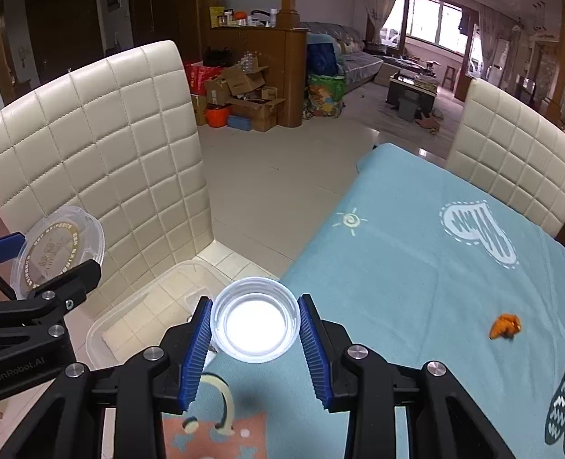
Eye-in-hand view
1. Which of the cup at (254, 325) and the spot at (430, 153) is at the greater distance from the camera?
the spot at (430, 153)
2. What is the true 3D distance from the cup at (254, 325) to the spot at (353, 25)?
roughly 619 centimeters
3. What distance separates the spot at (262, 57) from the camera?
roughly 188 centimeters
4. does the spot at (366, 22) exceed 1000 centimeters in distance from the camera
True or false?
false
